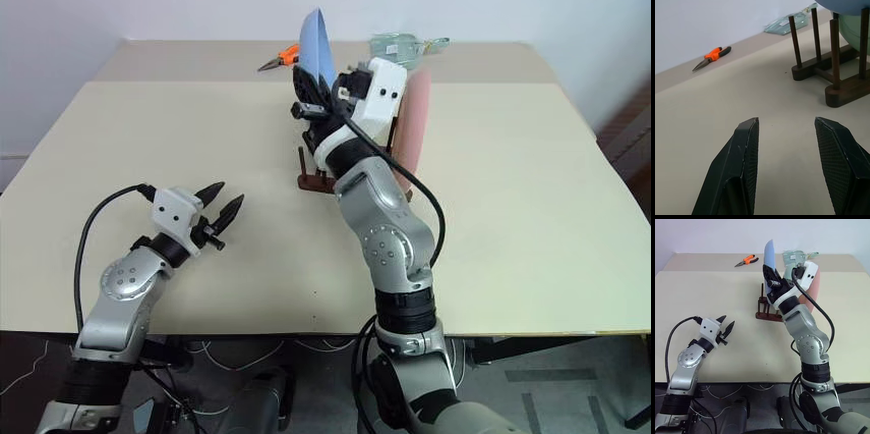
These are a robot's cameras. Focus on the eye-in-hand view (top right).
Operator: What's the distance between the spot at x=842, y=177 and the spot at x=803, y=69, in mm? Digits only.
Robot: 229
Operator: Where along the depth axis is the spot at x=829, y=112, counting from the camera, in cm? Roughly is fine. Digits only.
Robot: 20
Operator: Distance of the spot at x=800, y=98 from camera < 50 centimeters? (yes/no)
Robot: yes
